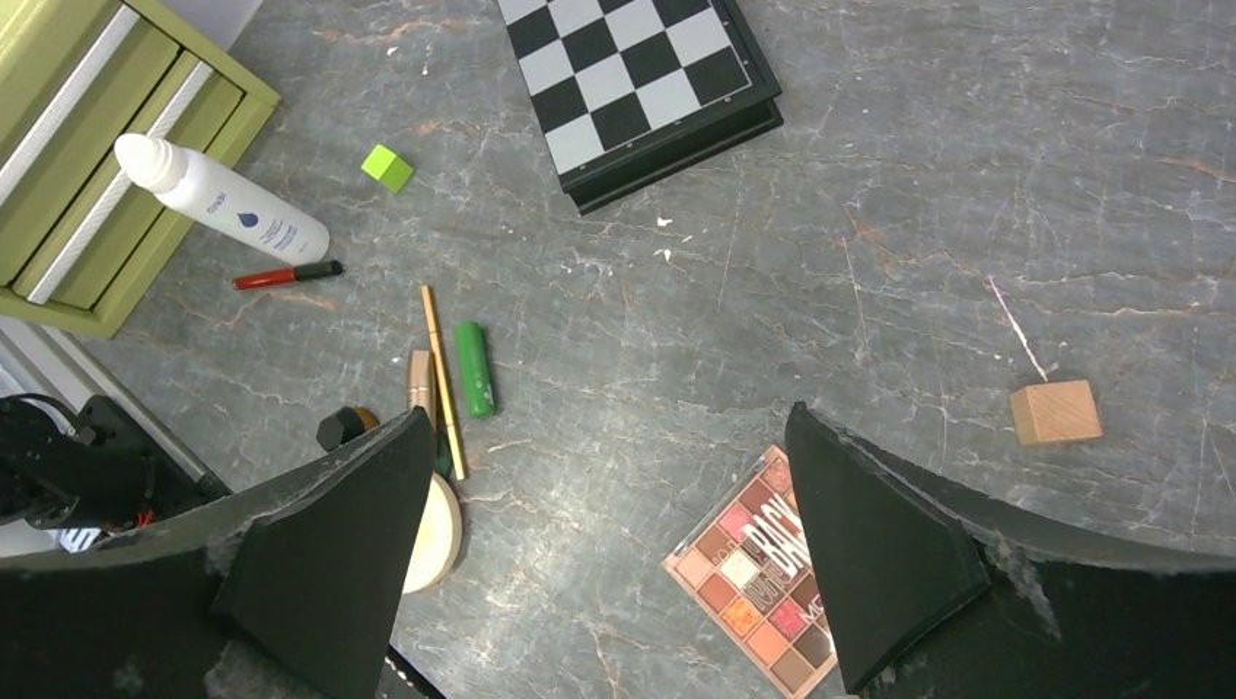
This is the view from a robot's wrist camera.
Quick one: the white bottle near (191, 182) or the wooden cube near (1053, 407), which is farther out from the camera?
The white bottle lies farther out.

